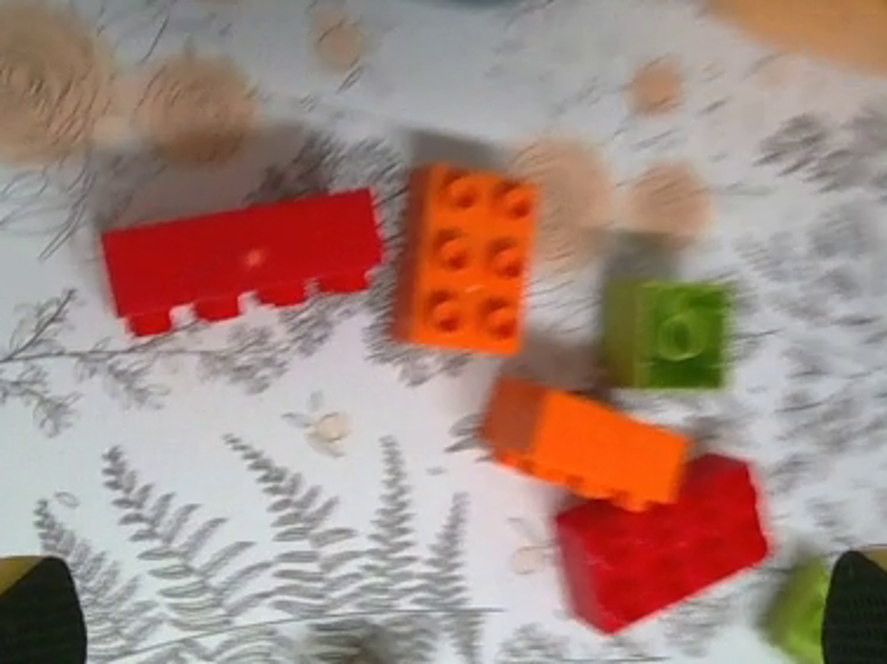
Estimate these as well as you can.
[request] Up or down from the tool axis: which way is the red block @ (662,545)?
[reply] down
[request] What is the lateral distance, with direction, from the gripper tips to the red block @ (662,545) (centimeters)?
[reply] 6.4 to the right
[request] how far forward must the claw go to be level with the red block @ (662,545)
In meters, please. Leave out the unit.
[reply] 0.133
